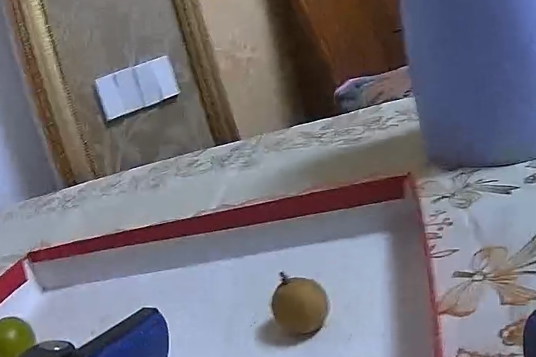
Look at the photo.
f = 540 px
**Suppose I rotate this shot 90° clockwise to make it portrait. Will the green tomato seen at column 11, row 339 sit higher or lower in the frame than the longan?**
Higher

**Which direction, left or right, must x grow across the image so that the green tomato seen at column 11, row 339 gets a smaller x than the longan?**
Right

